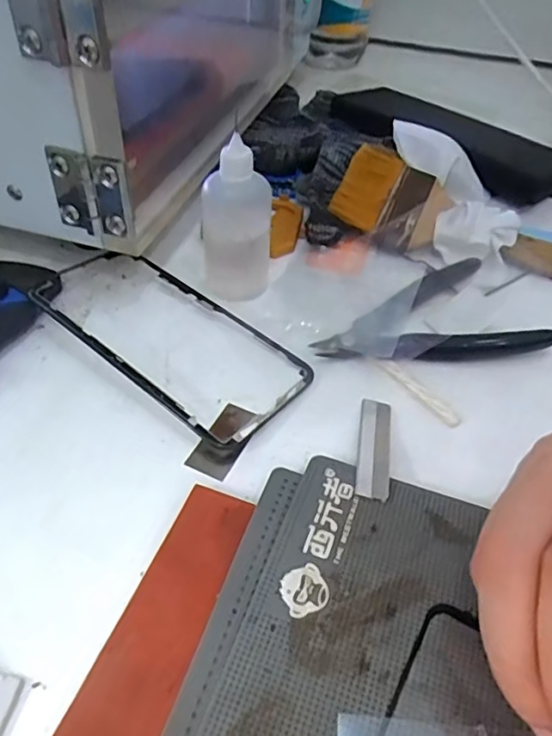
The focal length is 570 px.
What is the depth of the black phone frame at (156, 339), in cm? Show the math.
Endpoints: (64, 274), (276, 414)
Real size: about 12.6 cm
Size in the image = sqrt((276 - 64)^2 + (414 - 274)^2) = 254 px
Depth = focal length * real size / size in the image = 570 * 12.6 / 254 = 28.3 cm
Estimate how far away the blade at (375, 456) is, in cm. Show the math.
Endpoints: (375, 400), (371, 499)
Real size: about 4.2 cm
Size in the image = sqrt((375 - 371)^2 + (499 - 400)^2) = 99 px
Depth = focal length * real size / size in the image = 570 * 4.2 / 99 = 24.2 cm
